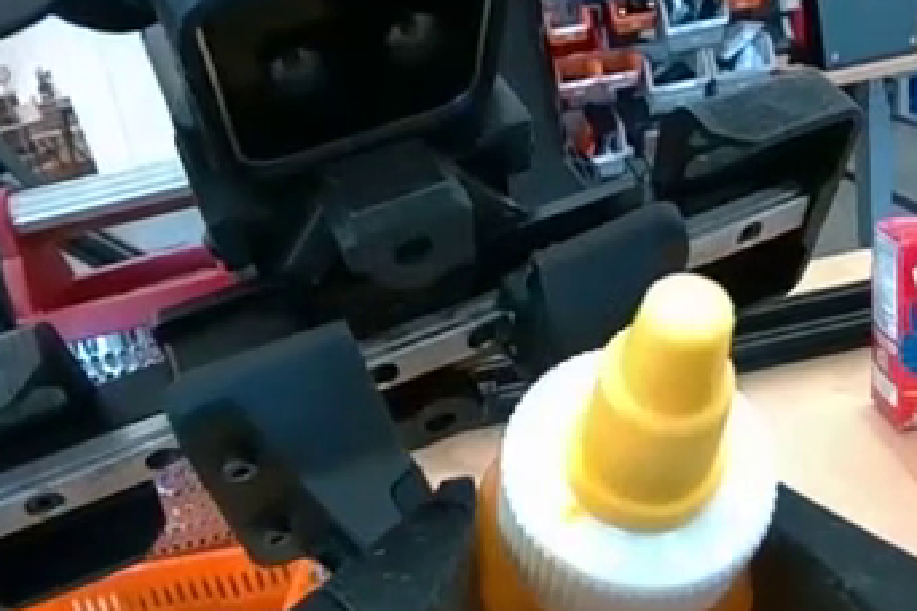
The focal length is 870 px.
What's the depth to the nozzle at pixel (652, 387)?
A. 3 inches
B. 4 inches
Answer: A
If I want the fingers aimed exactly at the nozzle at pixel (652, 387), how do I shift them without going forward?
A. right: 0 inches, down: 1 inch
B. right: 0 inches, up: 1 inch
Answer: B
